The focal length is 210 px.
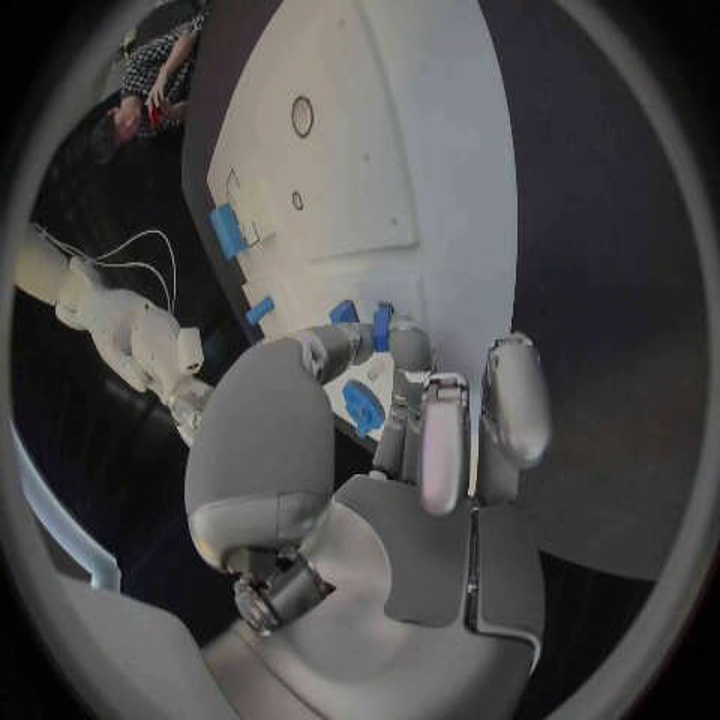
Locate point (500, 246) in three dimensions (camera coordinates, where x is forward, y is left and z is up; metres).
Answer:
(0.077, -0.064, 0.043)

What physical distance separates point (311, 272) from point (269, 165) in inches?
3.33

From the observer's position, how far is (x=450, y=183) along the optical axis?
76mm

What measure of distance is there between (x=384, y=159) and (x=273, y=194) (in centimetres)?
11.1

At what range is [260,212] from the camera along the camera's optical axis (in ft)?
0.547

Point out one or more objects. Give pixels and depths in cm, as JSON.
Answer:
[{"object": "small blue peg", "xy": [362, 408], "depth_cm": 23.5}]

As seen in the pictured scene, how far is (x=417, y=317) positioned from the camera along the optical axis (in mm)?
123

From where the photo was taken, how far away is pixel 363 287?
14.0 centimetres

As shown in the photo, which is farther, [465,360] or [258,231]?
[258,231]

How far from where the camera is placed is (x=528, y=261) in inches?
2.88

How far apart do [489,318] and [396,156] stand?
82mm

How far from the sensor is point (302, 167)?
0.112 m

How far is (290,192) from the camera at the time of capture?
0.431 feet

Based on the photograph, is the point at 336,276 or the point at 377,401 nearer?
the point at 336,276

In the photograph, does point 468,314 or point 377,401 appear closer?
point 468,314

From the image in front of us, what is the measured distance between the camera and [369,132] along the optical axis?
7.8cm

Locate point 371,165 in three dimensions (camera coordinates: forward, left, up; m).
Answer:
(0.087, -0.004, 0.082)
